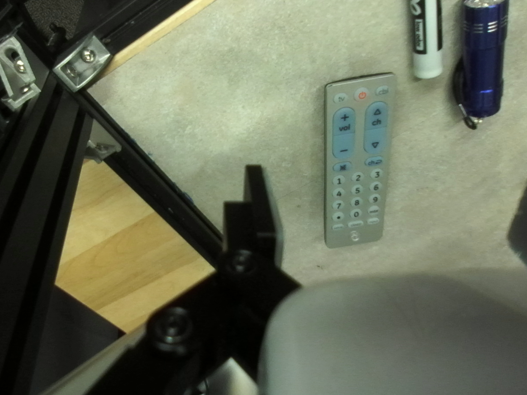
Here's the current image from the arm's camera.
To swap the places of the remote and the blue flashlight, which way in the image must the remote move, left or right? Right.
A horizontal scan of the image sees the remote before the blue flashlight. At which edge, left or right, does the scan finish? Right.
